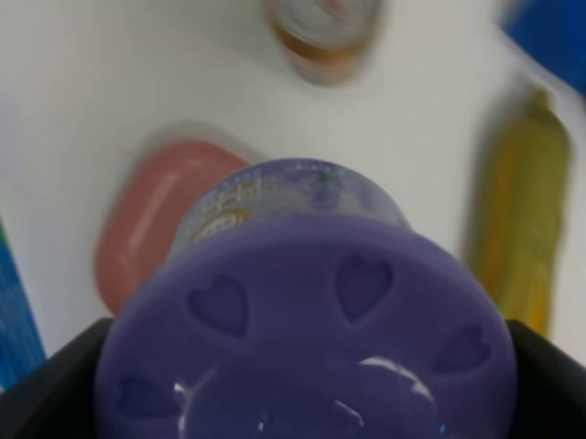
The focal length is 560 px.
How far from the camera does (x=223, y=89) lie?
37.5 cm

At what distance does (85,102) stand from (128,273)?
121 mm

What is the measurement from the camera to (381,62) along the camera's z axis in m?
0.359

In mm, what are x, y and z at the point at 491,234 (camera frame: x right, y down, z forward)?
(121, 9, 347)

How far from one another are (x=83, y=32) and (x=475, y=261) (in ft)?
0.998

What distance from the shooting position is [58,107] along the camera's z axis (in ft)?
1.279

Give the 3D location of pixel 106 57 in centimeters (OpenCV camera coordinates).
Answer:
(-12.9, -11.2, 38.5)

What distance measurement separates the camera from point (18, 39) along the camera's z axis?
0.390 meters

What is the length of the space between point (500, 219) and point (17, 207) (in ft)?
1.058

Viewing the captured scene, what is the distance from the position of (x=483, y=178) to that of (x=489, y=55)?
7.8 cm

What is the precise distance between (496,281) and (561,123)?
9.9 cm

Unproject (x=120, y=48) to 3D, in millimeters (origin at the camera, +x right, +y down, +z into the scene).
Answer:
(-119, -117, 384)

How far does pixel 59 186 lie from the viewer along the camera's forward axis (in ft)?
1.273

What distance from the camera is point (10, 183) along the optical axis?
15.53 inches

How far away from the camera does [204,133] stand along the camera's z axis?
1.225 ft

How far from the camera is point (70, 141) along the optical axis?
15.20 inches

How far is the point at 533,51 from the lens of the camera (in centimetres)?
33.6

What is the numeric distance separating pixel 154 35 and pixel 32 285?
0.192 meters
